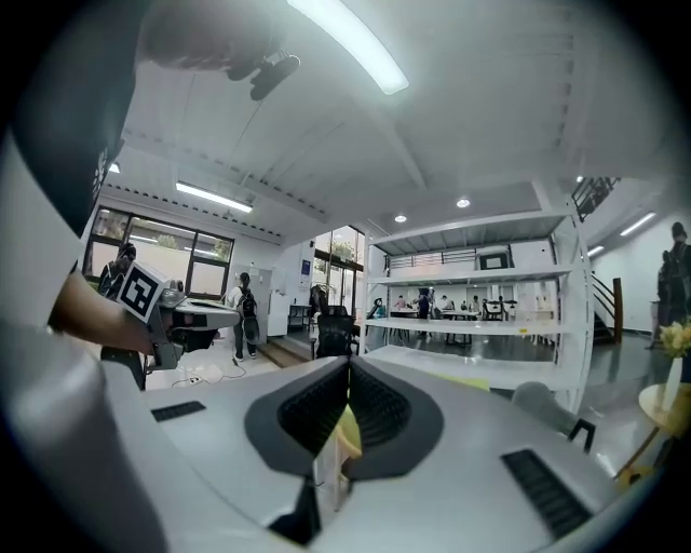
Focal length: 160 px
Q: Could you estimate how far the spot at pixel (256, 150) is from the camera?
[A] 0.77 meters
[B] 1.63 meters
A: B
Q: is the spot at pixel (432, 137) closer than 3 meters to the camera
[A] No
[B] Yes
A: B
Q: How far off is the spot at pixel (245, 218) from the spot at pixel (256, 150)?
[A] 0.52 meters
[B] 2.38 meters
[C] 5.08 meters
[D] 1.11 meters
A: B
